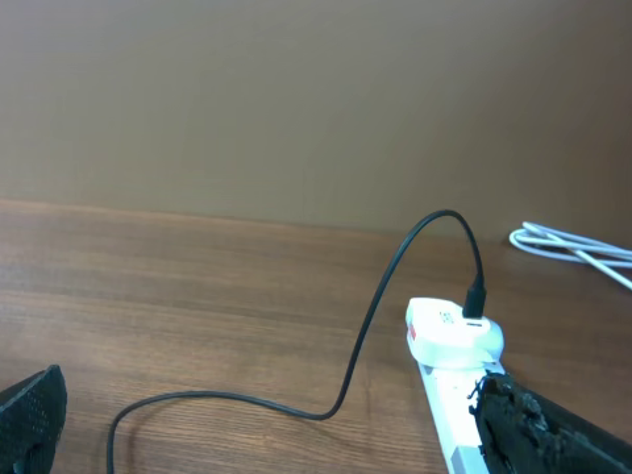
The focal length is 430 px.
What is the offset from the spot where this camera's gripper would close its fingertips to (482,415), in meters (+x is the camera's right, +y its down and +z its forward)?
(0.046, 0.005, 0.004)

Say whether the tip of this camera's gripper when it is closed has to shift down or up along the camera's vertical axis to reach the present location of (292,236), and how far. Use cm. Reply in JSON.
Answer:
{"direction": "up", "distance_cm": 3.6}

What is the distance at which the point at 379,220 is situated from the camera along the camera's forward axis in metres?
0.647

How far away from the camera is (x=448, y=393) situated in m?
0.329

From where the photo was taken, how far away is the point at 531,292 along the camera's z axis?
531mm

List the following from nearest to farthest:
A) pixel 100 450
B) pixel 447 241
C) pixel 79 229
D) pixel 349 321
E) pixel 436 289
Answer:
pixel 100 450, pixel 349 321, pixel 436 289, pixel 79 229, pixel 447 241

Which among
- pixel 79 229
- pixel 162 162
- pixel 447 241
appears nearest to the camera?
pixel 79 229

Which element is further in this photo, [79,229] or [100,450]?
[79,229]

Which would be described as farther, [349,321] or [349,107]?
[349,107]

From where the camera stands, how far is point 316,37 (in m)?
0.532

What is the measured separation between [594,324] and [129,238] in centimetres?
55.2

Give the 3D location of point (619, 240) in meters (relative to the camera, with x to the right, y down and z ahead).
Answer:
(0.438, 0.005, 0.665)

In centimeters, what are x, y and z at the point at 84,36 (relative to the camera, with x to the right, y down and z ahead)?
(-29.9, -26.1, 52.1)

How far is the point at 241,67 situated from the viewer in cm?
54.5

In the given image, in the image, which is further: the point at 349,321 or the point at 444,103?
the point at 444,103

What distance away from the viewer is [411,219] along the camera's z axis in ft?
2.125

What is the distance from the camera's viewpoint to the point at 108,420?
0.959 ft

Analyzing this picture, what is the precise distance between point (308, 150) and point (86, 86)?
31.6 centimetres

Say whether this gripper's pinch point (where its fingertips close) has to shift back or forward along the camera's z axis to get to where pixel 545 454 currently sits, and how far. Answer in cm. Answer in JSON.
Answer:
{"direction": "back", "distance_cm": 1.7}

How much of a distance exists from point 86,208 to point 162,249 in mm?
182

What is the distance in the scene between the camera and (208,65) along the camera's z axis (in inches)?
21.33

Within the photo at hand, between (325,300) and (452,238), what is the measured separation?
275 mm

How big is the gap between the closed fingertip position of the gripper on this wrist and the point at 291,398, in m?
0.258

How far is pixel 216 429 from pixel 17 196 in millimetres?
542

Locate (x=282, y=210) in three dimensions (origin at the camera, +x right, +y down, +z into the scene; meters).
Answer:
(-0.052, -0.040, 0.636)

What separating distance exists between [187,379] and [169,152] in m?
0.364

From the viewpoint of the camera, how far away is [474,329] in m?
0.349
